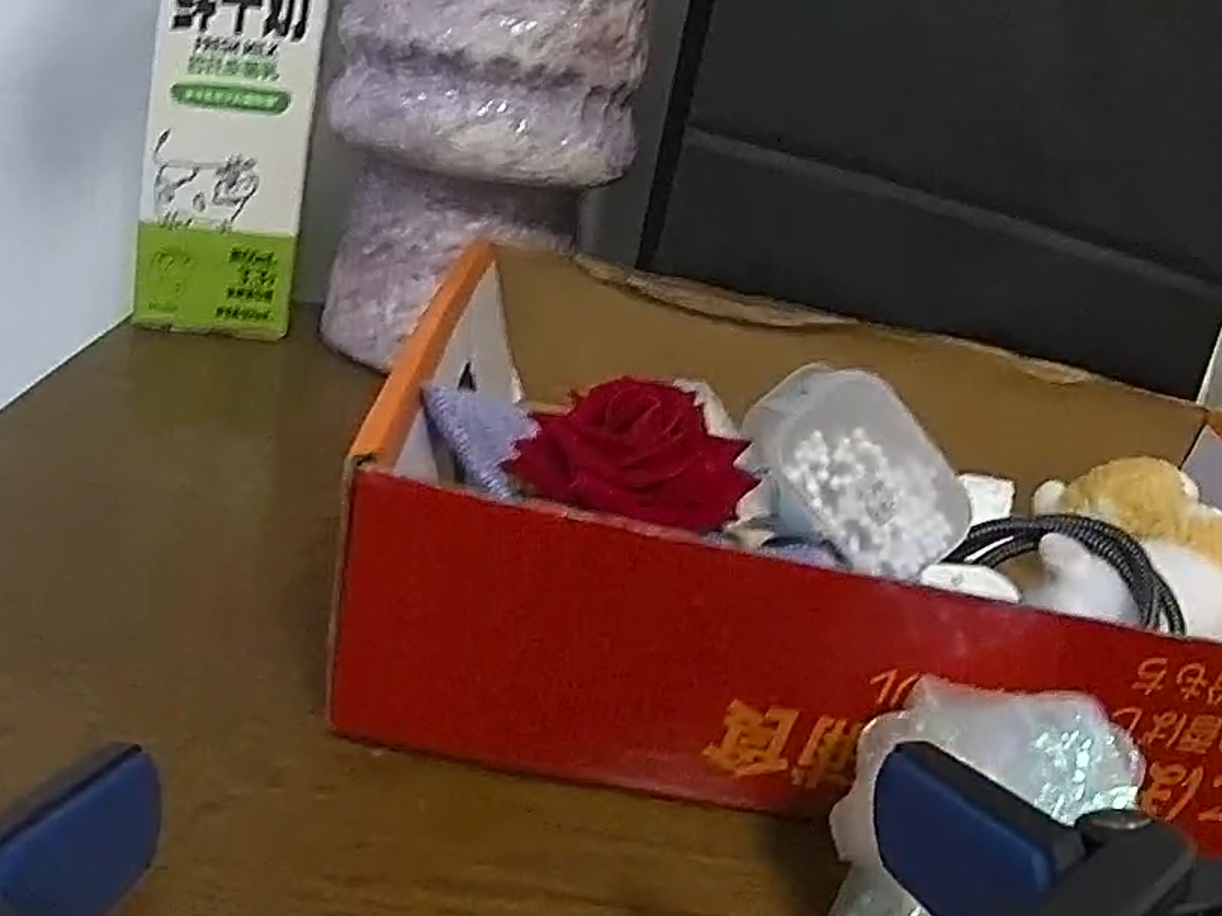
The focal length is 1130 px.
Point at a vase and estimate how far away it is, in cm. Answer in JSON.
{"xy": [493, 27], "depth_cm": 40.6}
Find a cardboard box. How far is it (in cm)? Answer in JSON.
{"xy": [501, 633], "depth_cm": 24.0}
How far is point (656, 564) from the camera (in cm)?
22.7
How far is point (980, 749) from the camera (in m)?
0.195
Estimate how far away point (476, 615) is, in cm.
23.8
